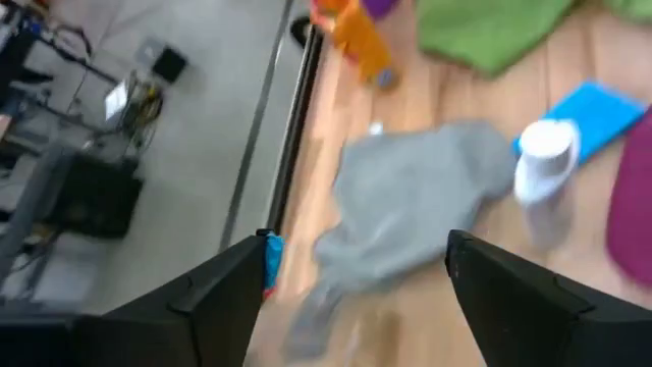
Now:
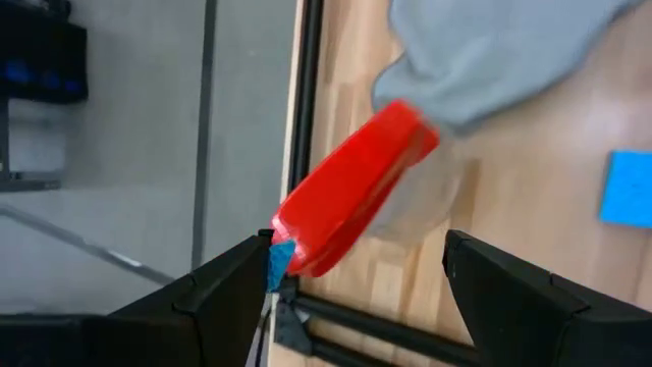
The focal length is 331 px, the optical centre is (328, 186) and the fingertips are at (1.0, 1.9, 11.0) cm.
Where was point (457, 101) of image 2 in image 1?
[374, 261]
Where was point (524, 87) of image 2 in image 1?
[425, 250]
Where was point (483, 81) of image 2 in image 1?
[394, 245]
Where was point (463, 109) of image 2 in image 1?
[378, 267]
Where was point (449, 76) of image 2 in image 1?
[369, 241]
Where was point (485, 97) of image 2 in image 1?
[395, 258]
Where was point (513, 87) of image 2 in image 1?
[417, 250]
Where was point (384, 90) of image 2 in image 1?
[323, 248]
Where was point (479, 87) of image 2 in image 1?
[391, 250]
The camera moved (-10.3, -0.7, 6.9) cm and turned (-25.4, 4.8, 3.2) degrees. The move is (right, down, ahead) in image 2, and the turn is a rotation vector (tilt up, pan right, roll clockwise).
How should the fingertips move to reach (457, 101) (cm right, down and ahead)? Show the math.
Match in image 1: (374, 261)
Lens distortion: small
Without the rotation = (374, 261) rotated by (25.4, -4.8, -3.2) degrees = (346, 110)
Shift in x = 346 − 457 = -111 px
Pixels from centre = 346 − 328 = 18 px
Depth = (focal length × move right − pixels from centre × move ahead) ÷ shift = (331 × (-10.3) − 18 × 6.9) ÷ (-111) = (-3409.3 − 124.2) ÷ (-111) = -3533.5 ÷ (-111) = 31.8 cm
Right of the camera = (x − centre x) × depth ÷ focal length = (457 − 328) × 31.8 ÷ 331 = 12.4 cm
Down from the camera = (y − centre y) × depth ÷ focal length = (101 − 186) × 31.8 ÷ 331 = -8.2 cm
Offset = (right, down, depth) − fingertips = (12.4, -8.2, 31.8) − (1.0, 1.9, 11.0) = (11.4, -10.1, 20.8) cm
Between the fingers? no
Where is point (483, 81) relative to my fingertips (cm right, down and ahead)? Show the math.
Match in image 1: (394, 245)
Lens distortion: small
Without the rotation = (394, 245) rotated by (25.4, -4.8, -3.2) degrees = (365, 93)
Shift in x = 365 − 483 = -118 px
Pixels from centre = 365 − 328 = 37 px
Depth = (focal length × move right − pixels from centre × move ahead) ÷ shift = (331 × (-10.3) − 37 × 6.9) ÷ (-118) = (-3409.3 − 255.3) ÷ (-118) = -3664.6 ÷ (-118) = 31.1 cm
Right of the camera ≈ 14.6 cm
Down from the camera ≈ -10.0 cm
Offset = (right, down, depth) − fingertips = (14.6, -10.0, 31.1) − (1.0, 1.9, 11.0) = (13.6, -11.9, 20.1) cm
Between the fingers? no
